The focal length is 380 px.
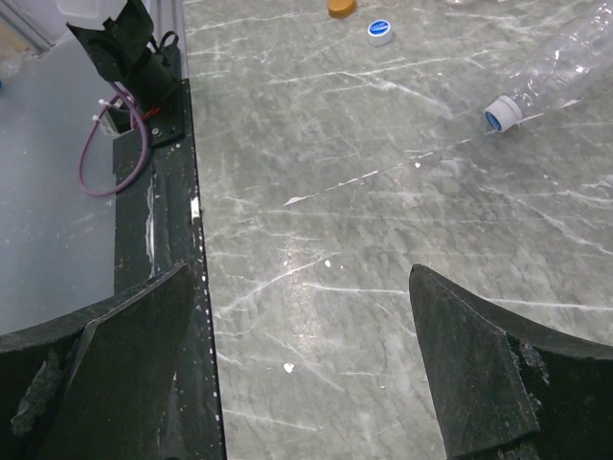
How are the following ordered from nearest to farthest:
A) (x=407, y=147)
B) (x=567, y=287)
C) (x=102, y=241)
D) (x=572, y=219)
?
(x=567, y=287)
(x=572, y=219)
(x=407, y=147)
(x=102, y=241)

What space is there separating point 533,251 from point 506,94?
6.51 inches

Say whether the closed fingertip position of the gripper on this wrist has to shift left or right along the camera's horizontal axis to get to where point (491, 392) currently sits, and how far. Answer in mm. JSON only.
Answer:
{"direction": "right", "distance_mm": 43}

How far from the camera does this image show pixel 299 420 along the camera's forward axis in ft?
1.084

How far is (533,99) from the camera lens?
1.277 ft

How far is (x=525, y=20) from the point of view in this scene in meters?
0.442

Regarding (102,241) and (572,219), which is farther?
(102,241)

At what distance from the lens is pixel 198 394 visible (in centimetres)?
36.3

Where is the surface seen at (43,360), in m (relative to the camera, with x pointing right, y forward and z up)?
(-0.050, 0.069, -0.025)

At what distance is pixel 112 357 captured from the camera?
0.092 meters

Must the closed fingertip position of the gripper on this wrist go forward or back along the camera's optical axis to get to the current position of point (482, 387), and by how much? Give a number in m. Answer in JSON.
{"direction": "back", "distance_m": 0.067}

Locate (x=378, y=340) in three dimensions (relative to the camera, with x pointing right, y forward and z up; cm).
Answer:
(5.9, 34.0, -10.2)

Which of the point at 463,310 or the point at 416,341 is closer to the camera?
the point at 463,310

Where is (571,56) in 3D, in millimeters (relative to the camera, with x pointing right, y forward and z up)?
(262, 378, 175)

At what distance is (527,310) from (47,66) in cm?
85.7

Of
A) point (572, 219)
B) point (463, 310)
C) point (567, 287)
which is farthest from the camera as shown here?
point (572, 219)

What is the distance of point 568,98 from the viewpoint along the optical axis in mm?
382

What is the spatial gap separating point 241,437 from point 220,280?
155 millimetres

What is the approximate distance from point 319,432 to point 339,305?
0.366ft

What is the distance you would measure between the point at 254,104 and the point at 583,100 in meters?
0.379

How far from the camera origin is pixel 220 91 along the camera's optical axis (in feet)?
1.759

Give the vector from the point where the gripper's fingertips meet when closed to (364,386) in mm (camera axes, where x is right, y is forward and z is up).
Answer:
(50, 178, -120)

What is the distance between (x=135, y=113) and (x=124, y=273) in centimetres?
23.5

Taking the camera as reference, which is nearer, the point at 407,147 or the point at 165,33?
the point at 407,147

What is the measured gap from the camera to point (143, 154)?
0.505 metres

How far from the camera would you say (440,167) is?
0.394m

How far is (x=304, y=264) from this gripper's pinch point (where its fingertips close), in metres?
0.242
